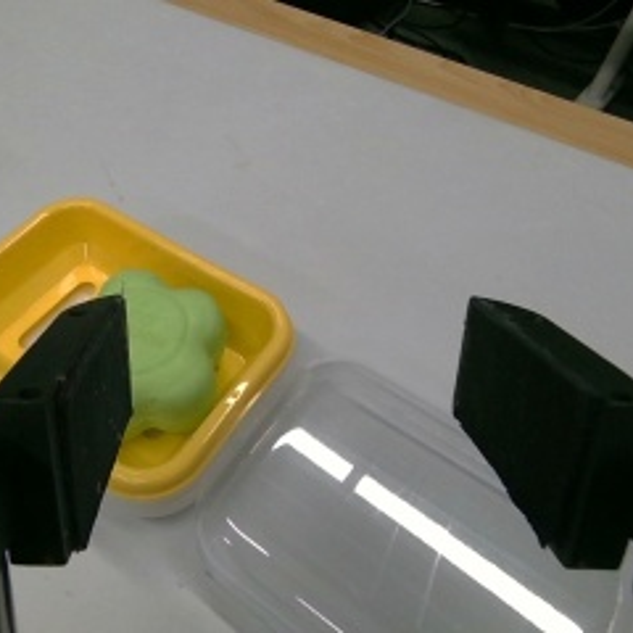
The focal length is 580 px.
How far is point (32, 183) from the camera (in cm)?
31.8
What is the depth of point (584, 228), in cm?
29.1
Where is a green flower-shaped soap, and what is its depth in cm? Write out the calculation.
Location: (178, 323)
Edge pixels: (157, 279), (185, 432)
Size in pixels = sqrt((185 - 157)**2 + (432 - 279)**2) = 156 px
Physical size ~ 5.8 cm
Distance from the camera = focal length * physical size / size in pixels = 580 * 5.8 / 156 = 21.6 cm
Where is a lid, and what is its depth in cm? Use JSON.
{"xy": [367, 534], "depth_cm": 20.3}
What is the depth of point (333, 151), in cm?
32.9
